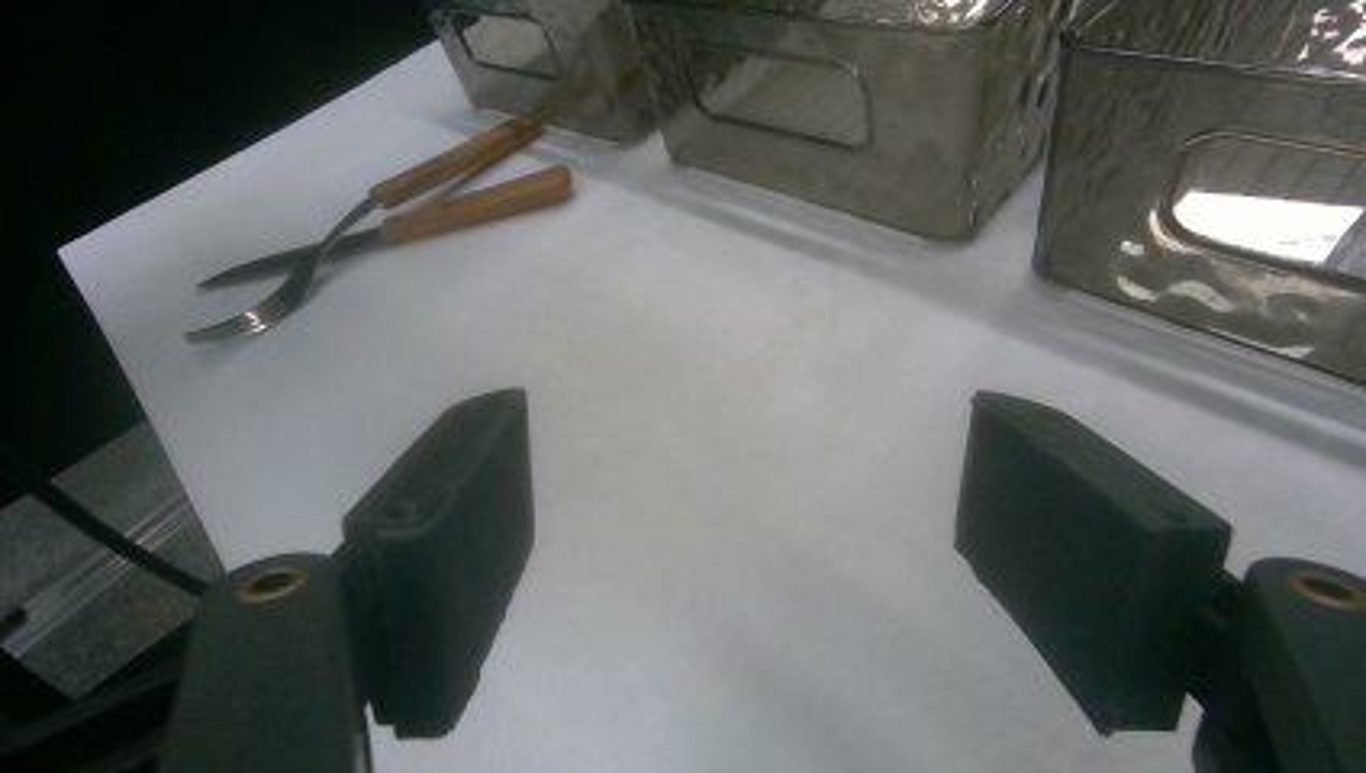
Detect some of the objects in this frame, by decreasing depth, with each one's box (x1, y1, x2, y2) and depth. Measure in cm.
transparent gray plastic basket: [422, 0, 654, 142], 32.7 cm
knife with wooden handle: [200, 164, 573, 290], 32.2 cm
transparent gray plastic basket: [628, 0, 1070, 238], 21.5 cm
transparent gray plastic basket: [1034, 0, 1366, 383], 16.8 cm

